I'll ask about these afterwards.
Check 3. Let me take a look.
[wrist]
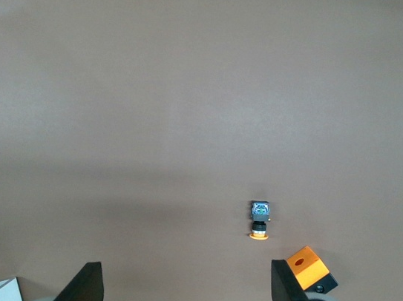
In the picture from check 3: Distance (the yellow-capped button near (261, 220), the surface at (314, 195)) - 127 mm.
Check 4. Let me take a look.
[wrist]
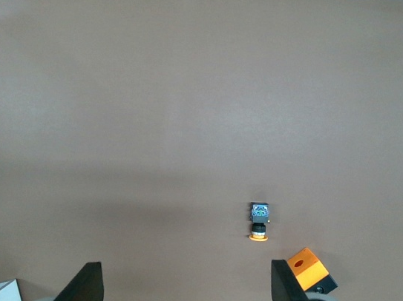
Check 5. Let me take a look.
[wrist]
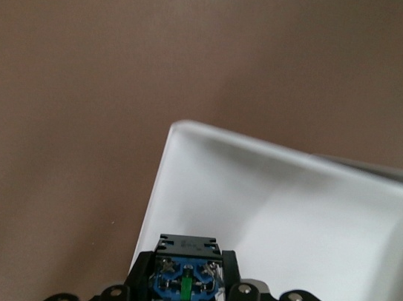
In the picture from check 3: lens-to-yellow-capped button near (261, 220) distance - 580 mm.
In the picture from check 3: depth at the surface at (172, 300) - 621 mm.
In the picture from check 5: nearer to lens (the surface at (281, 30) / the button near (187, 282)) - The button near (187, 282).
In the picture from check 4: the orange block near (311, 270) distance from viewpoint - 534 mm.
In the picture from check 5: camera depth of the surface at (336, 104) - 355 mm.
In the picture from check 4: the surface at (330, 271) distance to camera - 606 mm.
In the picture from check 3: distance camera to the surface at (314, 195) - 601 mm.
